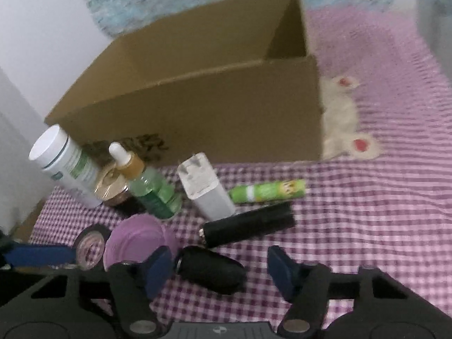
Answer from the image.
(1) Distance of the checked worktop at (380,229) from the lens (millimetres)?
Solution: 178 millimetres
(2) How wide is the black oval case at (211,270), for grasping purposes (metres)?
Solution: 0.029 metres
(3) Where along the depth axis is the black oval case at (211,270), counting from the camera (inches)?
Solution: 7.6 inches
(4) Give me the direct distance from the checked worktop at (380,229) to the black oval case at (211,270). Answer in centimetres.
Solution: 13.7 centimetres
